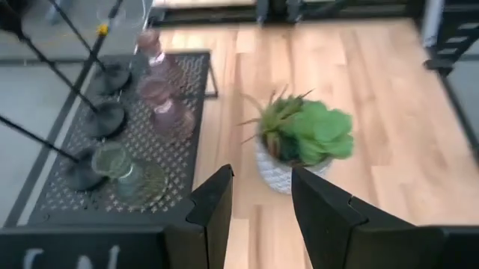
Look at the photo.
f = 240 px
**You're trying to reach the white patterned bowl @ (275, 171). Move left or right?**
Right.

**How far should I advance the hand so its fingertips are level with the plant @ (304, 130)?**
About 21.8 centimetres.

**Give me the depth of the white patterned bowl.**
About 37.3 centimetres.

**Tell me the sideways offset of the plant @ (304, 130) relative to the end effector.**
Right by 7.6 centimetres.

